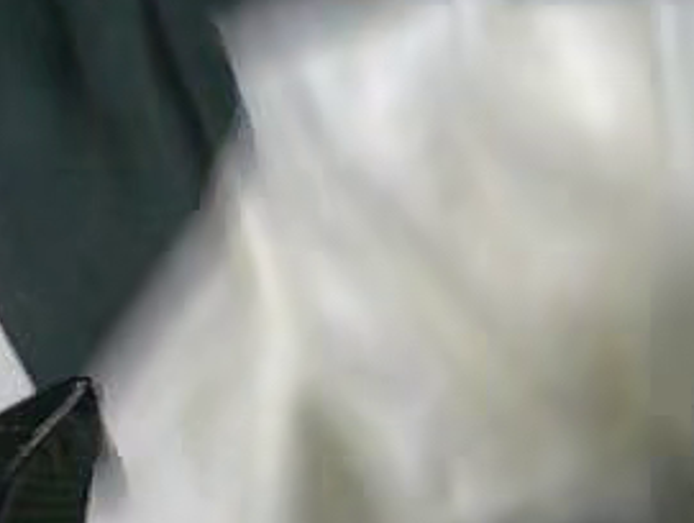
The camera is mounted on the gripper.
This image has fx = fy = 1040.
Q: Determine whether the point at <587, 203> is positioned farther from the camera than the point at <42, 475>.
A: Yes
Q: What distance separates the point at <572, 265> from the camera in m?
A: 0.176 m
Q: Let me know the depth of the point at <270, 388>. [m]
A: 0.192 m
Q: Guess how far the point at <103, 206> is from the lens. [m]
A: 0.189 m
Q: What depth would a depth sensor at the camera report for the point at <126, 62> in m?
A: 0.187 m
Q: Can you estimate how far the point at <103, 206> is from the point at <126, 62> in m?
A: 0.026 m
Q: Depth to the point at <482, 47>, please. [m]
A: 0.169 m
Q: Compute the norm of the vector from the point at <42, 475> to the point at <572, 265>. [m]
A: 0.109 m
